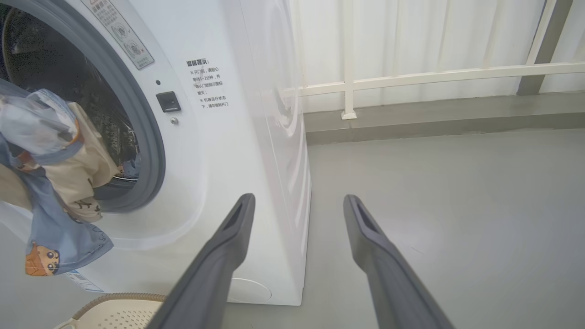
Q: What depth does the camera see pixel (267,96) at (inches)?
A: It's roughly 11.3 inches from the lens.
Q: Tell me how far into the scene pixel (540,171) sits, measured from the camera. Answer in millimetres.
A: Approximately 685 millimetres.
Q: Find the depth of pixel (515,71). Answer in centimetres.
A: The camera is 86.2 centimetres from pixel (515,71).
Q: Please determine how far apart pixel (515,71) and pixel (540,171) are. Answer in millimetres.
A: Best guess: 447 millimetres.
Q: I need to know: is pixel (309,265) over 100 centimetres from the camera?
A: nope
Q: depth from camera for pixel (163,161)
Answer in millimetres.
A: 299 millimetres.
